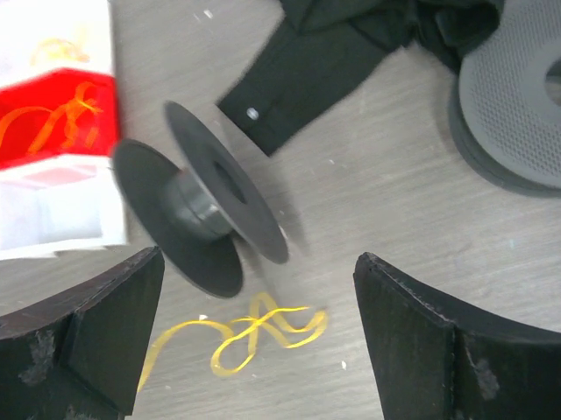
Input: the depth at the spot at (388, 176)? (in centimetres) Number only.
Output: 45.2
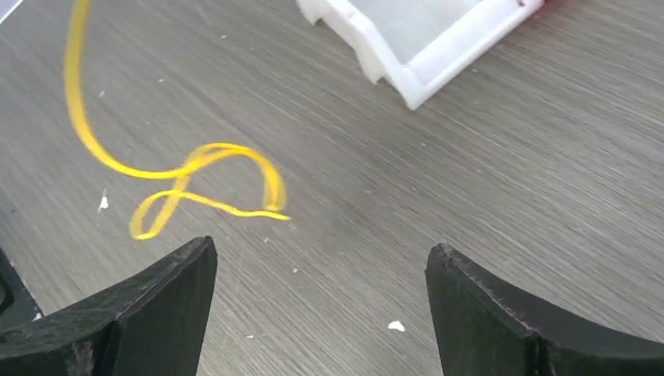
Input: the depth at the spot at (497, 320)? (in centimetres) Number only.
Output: 8.9
